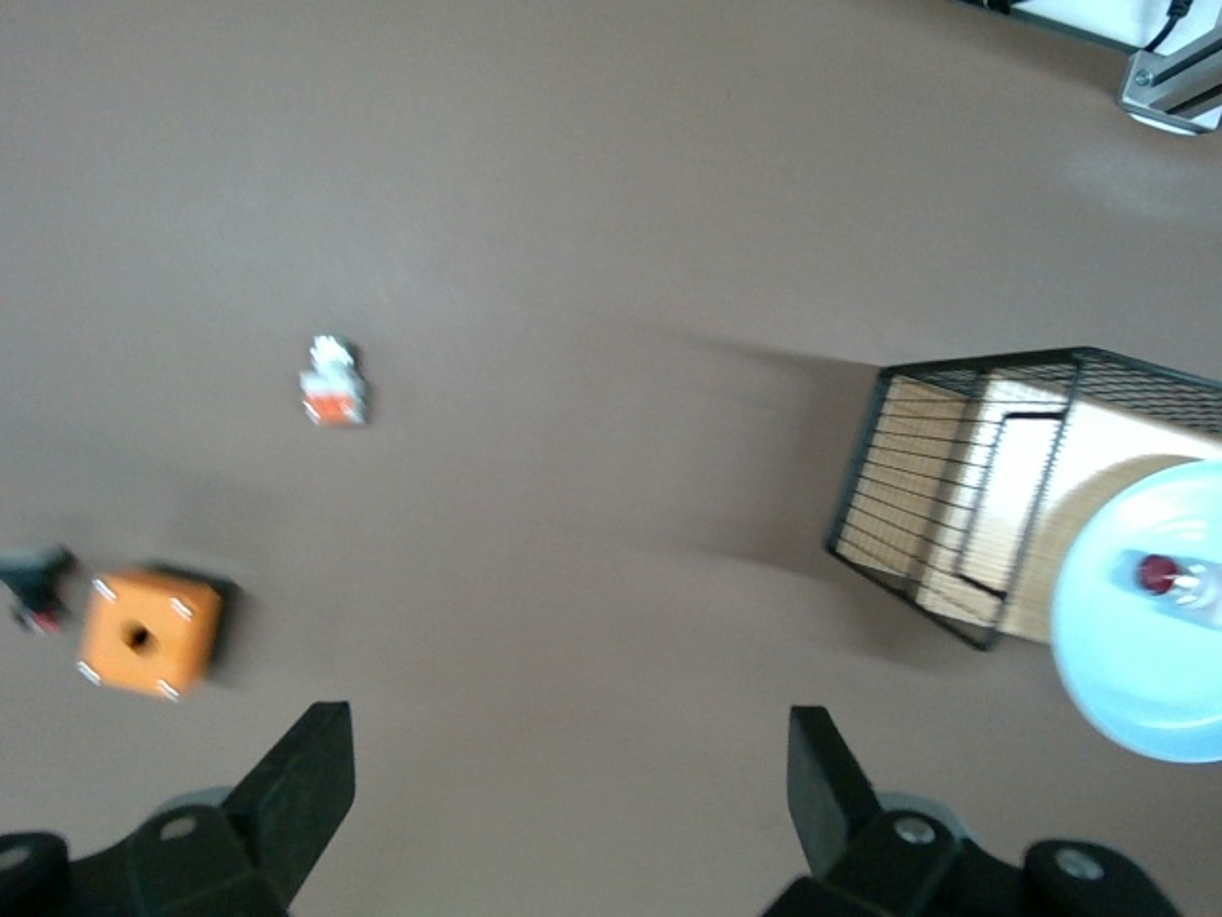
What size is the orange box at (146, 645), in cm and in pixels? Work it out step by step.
True size ≈ 8.8 cm
Edge pixels: (137, 689), (162, 572)
Size in the image = √((162 - 137)² + (689 - 572)²) = 120 px
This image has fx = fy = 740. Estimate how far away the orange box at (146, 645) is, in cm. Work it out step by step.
Depth = focal length × true size / size in the image = 740 × 8.8 / 120 = 54.3 cm
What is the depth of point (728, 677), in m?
0.618
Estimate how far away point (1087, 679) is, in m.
0.450
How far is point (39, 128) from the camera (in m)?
0.565
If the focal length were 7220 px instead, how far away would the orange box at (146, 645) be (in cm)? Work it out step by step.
Depth = focal length × true size / size in the image = 7220 × 8.8 / 120 = 529.5 cm
